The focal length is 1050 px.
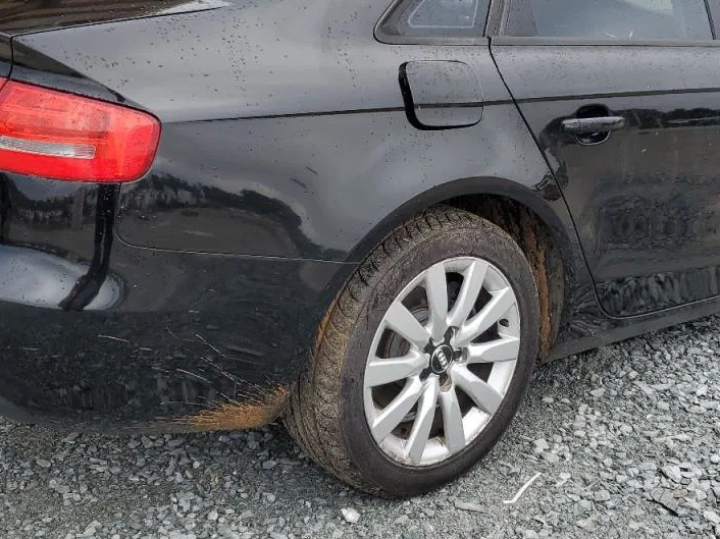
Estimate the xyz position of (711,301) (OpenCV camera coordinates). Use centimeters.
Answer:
(112, 10, 333)

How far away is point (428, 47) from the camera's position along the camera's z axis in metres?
2.43

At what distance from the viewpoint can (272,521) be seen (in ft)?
8.48

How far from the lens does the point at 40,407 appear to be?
7.09 ft

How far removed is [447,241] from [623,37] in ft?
2.98

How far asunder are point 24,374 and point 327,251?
2.14ft

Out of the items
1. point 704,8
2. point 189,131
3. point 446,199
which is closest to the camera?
point 189,131

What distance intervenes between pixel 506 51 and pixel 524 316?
68cm

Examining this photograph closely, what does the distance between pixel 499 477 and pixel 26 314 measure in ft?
4.46

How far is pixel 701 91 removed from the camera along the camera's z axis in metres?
3.01

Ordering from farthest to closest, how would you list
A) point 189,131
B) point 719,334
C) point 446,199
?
point 719,334, point 446,199, point 189,131

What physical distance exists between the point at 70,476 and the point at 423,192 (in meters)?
1.19

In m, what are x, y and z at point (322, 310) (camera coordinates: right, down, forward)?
(-0.08, 0.09, 2.28)

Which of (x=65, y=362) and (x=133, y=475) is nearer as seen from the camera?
(x=65, y=362)

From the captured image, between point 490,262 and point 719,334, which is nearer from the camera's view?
point 490,262

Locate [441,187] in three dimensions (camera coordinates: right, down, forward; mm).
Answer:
(185, -186, 2392)

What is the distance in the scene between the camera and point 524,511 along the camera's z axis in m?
2.65

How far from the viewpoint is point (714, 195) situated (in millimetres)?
3128

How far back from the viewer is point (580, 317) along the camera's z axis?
2.95m

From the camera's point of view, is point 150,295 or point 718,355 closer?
point 150,295

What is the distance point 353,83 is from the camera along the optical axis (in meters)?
2.27

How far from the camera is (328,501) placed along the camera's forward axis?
2.68m

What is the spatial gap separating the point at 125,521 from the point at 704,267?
1.87 metres
